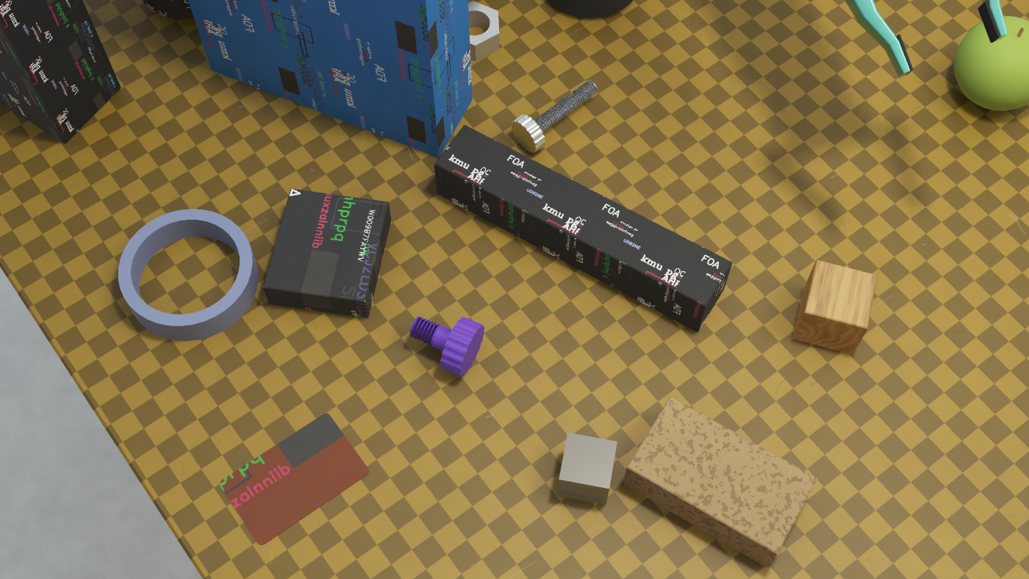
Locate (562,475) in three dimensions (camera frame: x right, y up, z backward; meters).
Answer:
(0.031, -0.119, -0.831)

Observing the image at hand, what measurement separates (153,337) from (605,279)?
0.322 m

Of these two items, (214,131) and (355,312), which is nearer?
(355,312)

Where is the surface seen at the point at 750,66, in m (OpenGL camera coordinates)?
(0.186, 0.176, -1.023)

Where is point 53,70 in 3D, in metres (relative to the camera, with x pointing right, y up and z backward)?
(-0.331, 0.157, -0.930)

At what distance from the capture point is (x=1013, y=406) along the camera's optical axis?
0.889m

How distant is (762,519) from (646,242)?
0.206 metres

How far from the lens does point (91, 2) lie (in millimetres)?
1050

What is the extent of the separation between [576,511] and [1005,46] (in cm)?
46.6

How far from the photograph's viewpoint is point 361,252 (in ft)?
2.994

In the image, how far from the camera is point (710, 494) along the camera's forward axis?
2.706ft

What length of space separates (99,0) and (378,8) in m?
0.323

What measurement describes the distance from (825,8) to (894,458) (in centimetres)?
38.6

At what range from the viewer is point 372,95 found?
946 millimetres

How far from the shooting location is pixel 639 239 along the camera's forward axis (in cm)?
90.1

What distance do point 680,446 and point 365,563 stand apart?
0.217 metres

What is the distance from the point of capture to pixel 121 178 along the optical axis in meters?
0.972

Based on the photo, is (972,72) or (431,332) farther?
(972,72)

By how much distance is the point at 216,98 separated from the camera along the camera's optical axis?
1.007 meters

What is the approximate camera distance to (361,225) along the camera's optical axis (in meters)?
0.923
